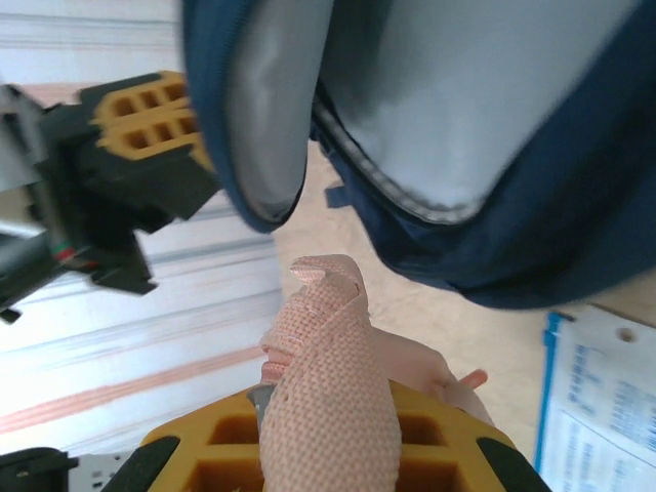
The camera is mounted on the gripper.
- Between the spot at (40, 346) and the spot at (230, 368), which is at greater depth?
- The spot at (230, 368).
- How much distance lies between the spot at (175, 272) and the spot at (40, 346), point to point?
- ~24.2 cm.
- What depth does the camera see the spot at (186, 282) at?
- ~75.5 cm.
- Estimate how far from the lens the spot at (236, 190) is.
- ~18.4 cm.
